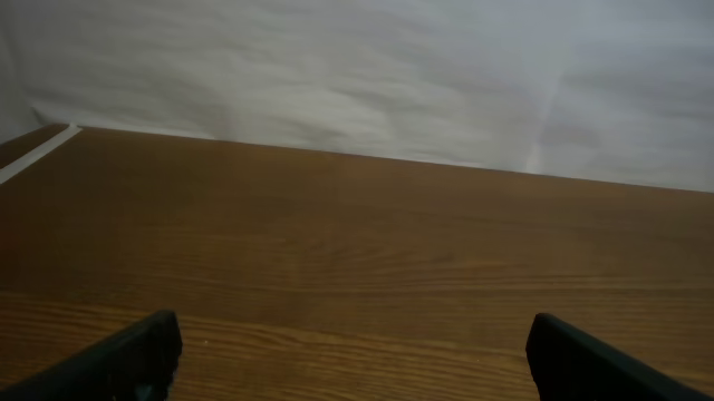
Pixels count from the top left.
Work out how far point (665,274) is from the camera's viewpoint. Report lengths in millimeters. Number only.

409

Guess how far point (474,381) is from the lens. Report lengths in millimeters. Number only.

276

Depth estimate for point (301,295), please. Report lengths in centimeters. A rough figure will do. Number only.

34

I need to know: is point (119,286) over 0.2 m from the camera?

Yes.

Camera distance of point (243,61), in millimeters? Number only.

576

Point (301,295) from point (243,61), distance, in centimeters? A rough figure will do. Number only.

41

